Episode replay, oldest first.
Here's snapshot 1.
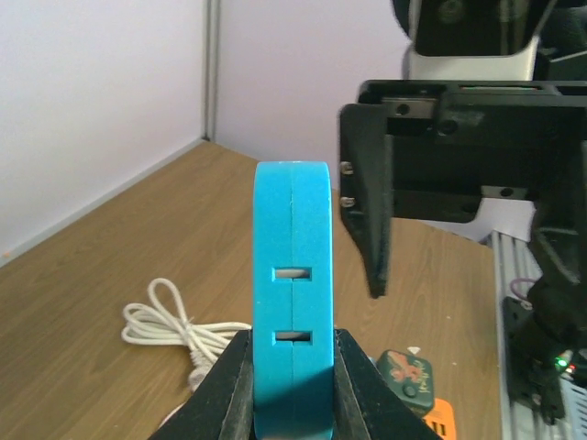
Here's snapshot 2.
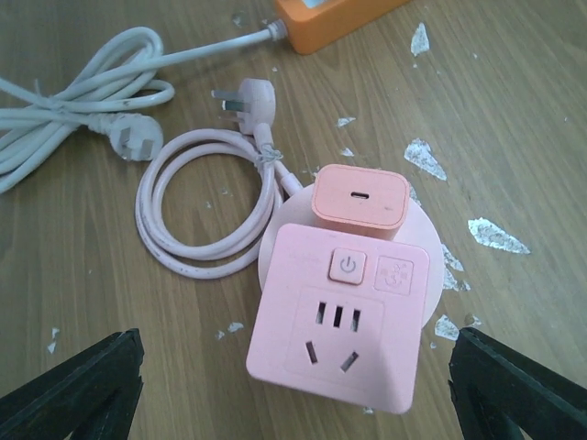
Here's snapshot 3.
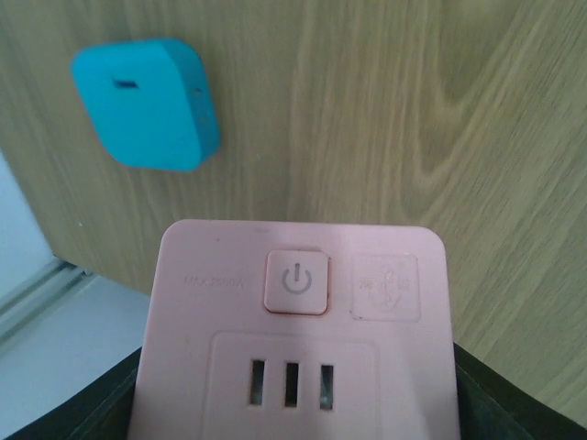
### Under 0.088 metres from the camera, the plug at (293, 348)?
yes

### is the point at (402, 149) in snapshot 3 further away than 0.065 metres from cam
yes

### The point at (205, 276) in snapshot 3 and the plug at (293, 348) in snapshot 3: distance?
0.022 metres

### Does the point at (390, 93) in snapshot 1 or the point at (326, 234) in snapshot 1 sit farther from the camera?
the point at (390, 93) in snapshot 1

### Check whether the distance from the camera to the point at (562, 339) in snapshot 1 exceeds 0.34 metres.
yes

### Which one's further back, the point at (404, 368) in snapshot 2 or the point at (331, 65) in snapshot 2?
the point at (331, 65) in snapshot 2

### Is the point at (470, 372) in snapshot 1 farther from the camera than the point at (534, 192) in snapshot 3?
yes

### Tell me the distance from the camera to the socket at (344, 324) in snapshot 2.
0.129 metres

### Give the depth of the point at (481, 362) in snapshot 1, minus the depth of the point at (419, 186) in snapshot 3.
0.377 metres

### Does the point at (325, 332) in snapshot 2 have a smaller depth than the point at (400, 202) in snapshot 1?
yes

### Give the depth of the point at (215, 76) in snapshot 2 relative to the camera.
0.282 metres

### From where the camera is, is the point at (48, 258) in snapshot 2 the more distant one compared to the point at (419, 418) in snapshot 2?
yes

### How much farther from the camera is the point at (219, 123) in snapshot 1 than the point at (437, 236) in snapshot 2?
0.728 metres

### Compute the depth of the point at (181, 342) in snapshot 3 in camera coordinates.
0.066 metres

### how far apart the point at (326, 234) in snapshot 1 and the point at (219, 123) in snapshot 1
0.907 metres

